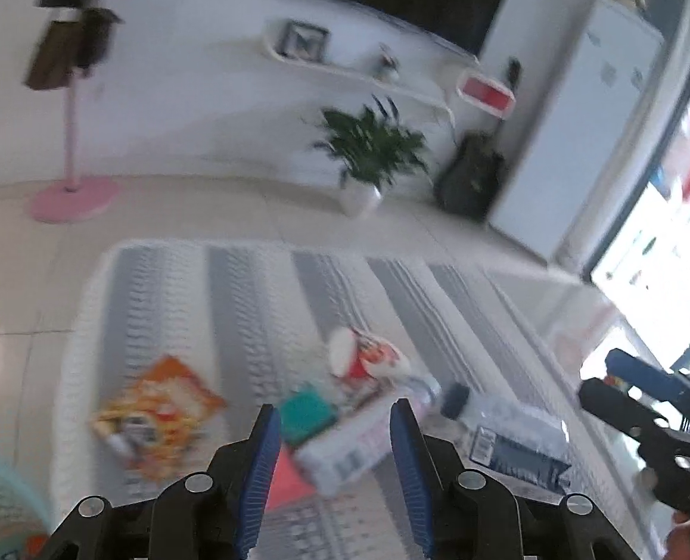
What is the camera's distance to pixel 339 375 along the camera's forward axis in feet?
1.140

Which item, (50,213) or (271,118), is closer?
(50,213)

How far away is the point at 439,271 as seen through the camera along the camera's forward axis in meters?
0.625

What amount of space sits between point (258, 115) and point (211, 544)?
1.623m

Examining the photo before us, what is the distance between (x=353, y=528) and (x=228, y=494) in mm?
233

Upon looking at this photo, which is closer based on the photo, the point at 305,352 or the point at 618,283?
the point at 305,352

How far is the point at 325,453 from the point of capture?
24.7 centimetres

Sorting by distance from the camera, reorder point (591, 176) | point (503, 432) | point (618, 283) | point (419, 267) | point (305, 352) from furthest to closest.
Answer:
point (618, 283) → point (591, 176) → point (419, 267) → point (305, 352) → point (503, 432)

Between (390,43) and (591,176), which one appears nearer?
(390,43)

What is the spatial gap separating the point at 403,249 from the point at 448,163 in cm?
78.6

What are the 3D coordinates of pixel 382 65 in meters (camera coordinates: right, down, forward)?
(0.174, -0.989, 1.470)

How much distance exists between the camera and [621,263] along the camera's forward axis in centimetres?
258.0

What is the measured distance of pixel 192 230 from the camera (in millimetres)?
1188

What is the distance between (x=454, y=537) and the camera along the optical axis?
59 mm

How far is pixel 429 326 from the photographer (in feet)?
1.616

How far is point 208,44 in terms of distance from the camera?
1160mm

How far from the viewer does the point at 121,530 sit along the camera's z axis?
5.6 cm

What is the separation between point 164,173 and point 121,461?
1497mm

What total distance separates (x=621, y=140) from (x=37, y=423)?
8.779 ft

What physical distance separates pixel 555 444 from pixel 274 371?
299 millimetres

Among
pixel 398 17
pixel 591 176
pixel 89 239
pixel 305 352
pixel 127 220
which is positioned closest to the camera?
pixel 305 352

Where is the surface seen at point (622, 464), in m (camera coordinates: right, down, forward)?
(0.435, 0.267, 0.390)

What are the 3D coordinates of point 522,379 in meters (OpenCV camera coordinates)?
(0.256, 0.136, 0.470)
